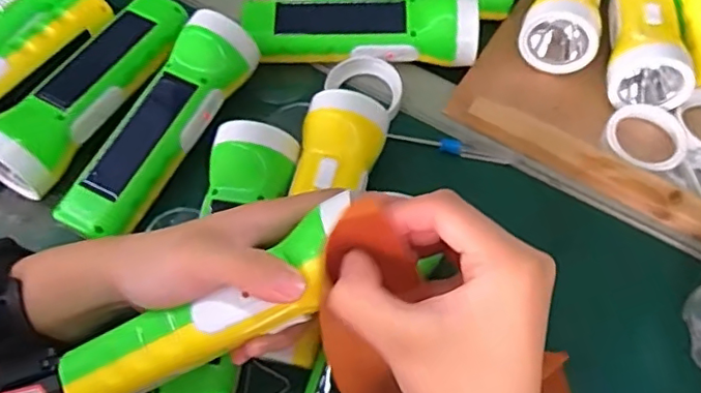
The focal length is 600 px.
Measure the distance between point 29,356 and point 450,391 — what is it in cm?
22.2

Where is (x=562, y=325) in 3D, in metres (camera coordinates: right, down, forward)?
(0.136, 0.083, 0.377)

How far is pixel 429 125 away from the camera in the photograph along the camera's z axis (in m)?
0.434

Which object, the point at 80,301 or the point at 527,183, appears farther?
the point at 527,183

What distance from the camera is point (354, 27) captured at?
17.13 inches

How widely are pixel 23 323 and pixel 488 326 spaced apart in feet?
0.758

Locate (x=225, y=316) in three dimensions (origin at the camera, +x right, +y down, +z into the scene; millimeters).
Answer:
(-56, 55, 274)

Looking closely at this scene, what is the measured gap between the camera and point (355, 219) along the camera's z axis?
0.813 ft

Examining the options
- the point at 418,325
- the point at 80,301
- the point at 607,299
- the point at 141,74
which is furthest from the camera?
the point at 141,74

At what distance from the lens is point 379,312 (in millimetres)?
229

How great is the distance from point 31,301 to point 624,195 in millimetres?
347

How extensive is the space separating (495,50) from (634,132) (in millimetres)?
119

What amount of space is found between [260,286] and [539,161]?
0.228 meters

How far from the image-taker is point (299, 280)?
0.261 metres

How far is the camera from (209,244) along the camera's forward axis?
27.0 centimetres

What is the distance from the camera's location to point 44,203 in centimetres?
40.9

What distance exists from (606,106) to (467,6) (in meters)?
0.124

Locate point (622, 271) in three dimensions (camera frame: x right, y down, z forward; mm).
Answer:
(173, 48, 372)

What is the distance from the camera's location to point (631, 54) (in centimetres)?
39.6

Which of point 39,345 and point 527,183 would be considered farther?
point 527,183

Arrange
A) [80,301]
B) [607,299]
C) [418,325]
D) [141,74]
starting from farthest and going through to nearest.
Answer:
[141,74], [607,299], [80,301], [418,325]

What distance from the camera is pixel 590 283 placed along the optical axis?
374mm
